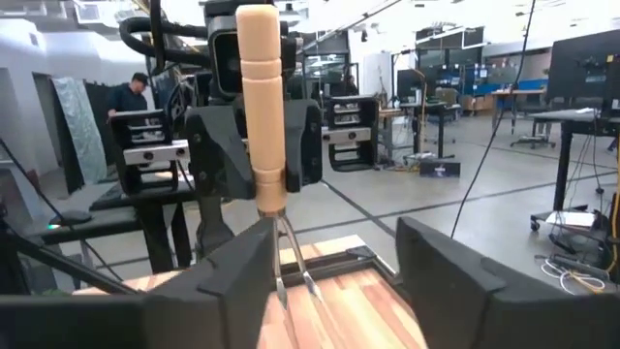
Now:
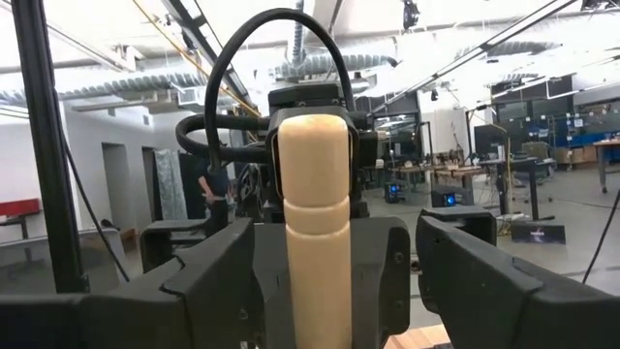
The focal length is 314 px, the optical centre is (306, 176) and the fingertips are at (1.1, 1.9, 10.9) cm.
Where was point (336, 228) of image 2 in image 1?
[274, 76]
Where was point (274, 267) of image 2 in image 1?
[226, 131]
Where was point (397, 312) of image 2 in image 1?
[313, 168]
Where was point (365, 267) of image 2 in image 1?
[292, 129]
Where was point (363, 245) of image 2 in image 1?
[290, 116]
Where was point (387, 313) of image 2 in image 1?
[307, 166]
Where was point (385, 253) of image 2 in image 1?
[304, 121]
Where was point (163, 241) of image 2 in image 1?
[125, 130]
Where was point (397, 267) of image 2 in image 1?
[312, 134]
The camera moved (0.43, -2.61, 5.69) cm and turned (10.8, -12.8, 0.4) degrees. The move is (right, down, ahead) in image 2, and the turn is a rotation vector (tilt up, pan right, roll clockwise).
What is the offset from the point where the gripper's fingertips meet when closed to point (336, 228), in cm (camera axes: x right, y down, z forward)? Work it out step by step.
Match in image 1: (274, 76)
Lens distortion: small
Corrected for the turn = (274, 76) rotated by (-10.8, 12.8, -0.4) degrees = (344, 138)
Disparity in y = 138 - 228 = -90 px
Pixels from centre = 138 - 176 = -38 px
Depth = (focal length * move down - pixels from centre * move ahead) / disparity = (314 * (-2.61) - (-38) * 5.69) / (-90) = (-819.54 - (-216.22)) / (-90) = -603.32 / (-90) = 6.7 cm
Right of the camera = (x - centre x) * depth / focal length = (336 - 306) * 6.7 / 314 = 0.6 cm
Down from the camera = (y - centre y) * depth / focal length = (228 - 176) * 6.7 / 314 = 1.1 cm
From the fingertips = (right, down, depth) - fingertips = (0.6, 1.1, 6.7) - (1.1, 1.9, 10.9) = (-0.5, -0.8, -4.2) cm
Between the fingers? no
